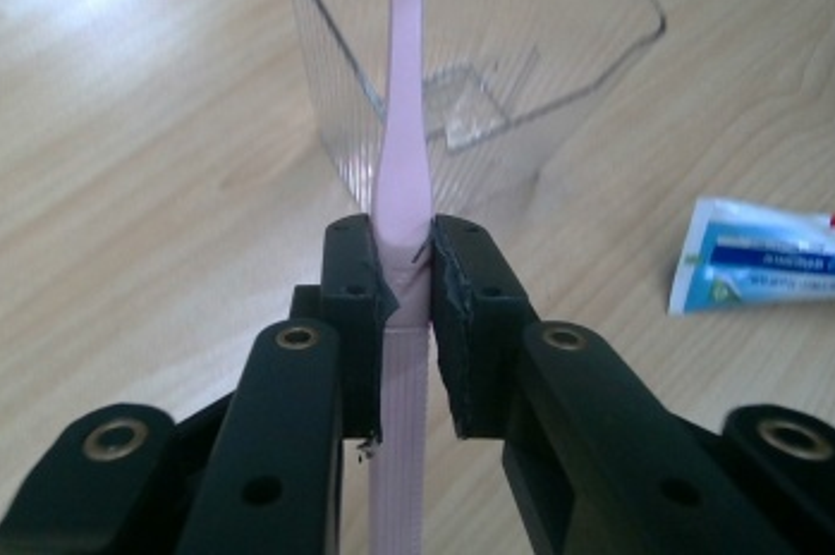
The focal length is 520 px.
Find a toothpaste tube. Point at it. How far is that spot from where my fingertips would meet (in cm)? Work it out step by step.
Where the fingertips would meet: at (414, 277), depth ≈ 11.2 cm
Toothpaste tube: at (764, 254), depth ≈ 23.8 cm
Ahead = object depth - fingertip depth = 23.8 - 11.2 = 12.6 cm
Right of the fingertips ≈ 17.3 cm
Down from the fingertips ≈ -0.8 cm
Total distance = sqrt(ahead^2 + right^2 + down^2) = sqrt(12.6^2 + 17.3^2 + (-0.8)^2) = 21.4 cm
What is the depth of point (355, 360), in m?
0.08
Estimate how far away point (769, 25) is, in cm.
31.8
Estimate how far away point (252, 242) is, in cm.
25.9
